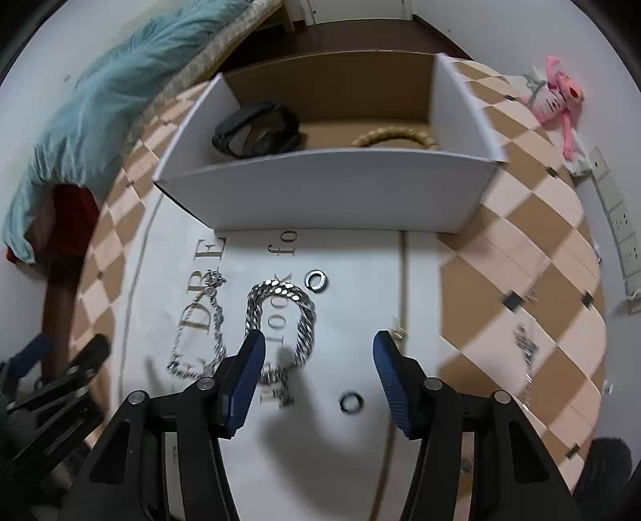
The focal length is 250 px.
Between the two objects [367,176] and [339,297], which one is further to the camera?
[339,297]

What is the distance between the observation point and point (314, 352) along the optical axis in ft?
0.456

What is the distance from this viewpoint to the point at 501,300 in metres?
0.123

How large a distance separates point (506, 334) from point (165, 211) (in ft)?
0.972

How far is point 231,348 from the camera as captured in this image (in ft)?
0.490

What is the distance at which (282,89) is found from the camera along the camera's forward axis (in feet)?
0.540

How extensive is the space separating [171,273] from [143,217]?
93 mm

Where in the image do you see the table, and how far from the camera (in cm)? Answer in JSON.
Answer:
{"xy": [360, 320], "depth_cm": 13.9}

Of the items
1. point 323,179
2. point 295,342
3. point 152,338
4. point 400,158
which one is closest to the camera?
point 400,158

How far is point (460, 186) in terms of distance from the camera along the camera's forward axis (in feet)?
0.320

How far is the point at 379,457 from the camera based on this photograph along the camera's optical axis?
0.365ft

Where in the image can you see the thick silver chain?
(306,328)

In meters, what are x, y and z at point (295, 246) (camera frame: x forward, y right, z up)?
(0.162, -0.015, 0.017)

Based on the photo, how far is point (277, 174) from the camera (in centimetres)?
10.8

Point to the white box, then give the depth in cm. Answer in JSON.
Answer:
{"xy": [329, 188], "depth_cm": 11.6}

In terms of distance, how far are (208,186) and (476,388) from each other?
19.0cm

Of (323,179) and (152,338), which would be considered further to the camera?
(152,338)

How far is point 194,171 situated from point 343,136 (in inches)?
5.13

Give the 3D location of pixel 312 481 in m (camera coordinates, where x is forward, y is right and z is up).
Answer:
(0.112, -0.003, -0.130)

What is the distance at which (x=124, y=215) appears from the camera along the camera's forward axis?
22.2 cm
